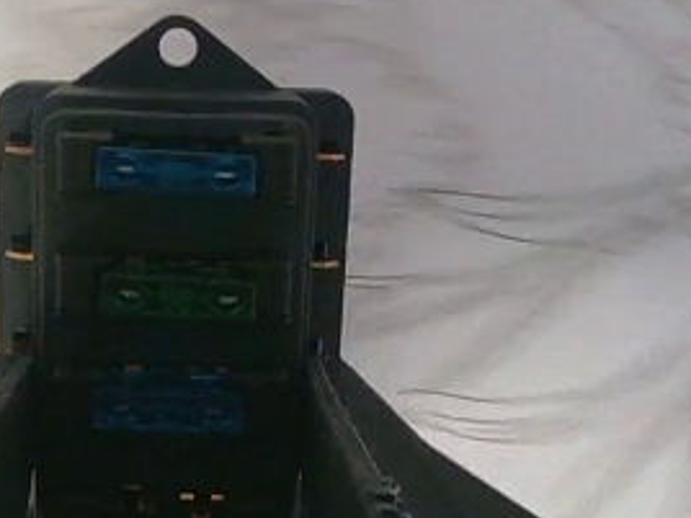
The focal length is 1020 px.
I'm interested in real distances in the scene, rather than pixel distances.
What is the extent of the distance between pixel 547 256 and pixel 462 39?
0.162 ft

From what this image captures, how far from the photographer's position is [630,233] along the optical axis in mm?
228

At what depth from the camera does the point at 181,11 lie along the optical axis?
0.204 meters

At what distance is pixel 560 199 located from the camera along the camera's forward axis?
0.224m

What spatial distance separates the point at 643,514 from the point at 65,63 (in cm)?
16.0

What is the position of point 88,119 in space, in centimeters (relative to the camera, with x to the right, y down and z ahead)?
(-3.2, -1.8, 12.5)

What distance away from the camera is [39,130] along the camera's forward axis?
125 mm

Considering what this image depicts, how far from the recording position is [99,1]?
0.201m

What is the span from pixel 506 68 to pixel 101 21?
8.4cm

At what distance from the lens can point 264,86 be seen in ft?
0.462

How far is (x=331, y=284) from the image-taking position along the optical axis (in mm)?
145

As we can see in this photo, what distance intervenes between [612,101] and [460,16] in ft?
0.121

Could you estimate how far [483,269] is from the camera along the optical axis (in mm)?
223

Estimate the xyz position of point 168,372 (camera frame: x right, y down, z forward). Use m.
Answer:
(-0.024, 0.015, 0.133)

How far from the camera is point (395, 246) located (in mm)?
219

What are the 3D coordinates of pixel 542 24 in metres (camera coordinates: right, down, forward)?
(0.040, -0.048, 0.218)
